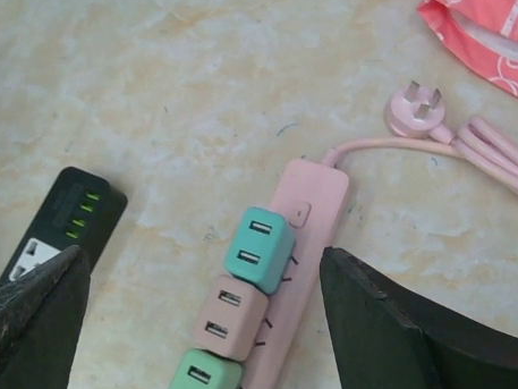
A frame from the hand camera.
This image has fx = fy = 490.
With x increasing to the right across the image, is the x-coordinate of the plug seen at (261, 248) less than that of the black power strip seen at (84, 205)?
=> No
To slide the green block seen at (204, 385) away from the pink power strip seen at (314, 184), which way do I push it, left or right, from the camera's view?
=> Left
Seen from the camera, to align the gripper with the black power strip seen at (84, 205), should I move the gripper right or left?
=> Left
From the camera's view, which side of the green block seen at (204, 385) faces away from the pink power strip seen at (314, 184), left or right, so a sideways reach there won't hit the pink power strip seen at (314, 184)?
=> Left
